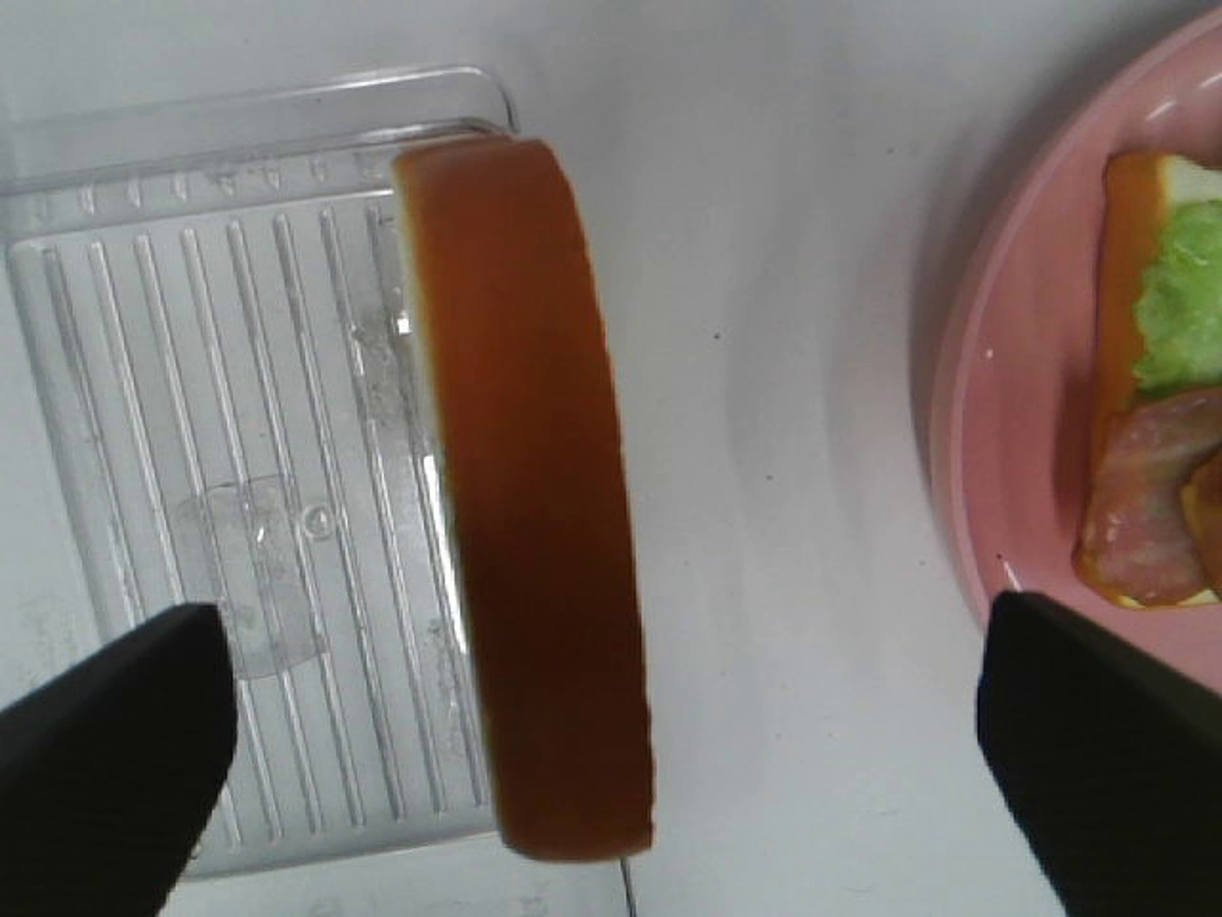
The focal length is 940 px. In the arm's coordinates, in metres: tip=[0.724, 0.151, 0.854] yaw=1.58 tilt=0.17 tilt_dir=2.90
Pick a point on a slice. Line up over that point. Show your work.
Slice: pixel (545, 574)
Going straight down, the gripper lands at: (606, 664)
Offset right in the image ≈ -0.008 m
Offset up in the image ≈ 0.017 m
Image right, in the arm's axes = (cos(yaw), sin(yaw)) = (cos(1.58), sin(1.58)) = (-0.009, 1.000)
Image up, in the arm's axes = (-sin(yaw), cos(yaw)) = (-1.000, -0.009)
Move = offset right × image right + offset up × image up = -0.008 × (-0.009, 1.000) + 0.017 × (-1.000, -0.009) = (-0.017, -0.008) m
Goal = tip + move = (0.724, 0.151) + (-0.017, -0.008) = (0.707, 0.143) m
Length of the move = √((-0.017)² + (-0.008)²) = 0.019 m
Lined up already (within 0.02 m)? 0.019 < 0.02, so yes
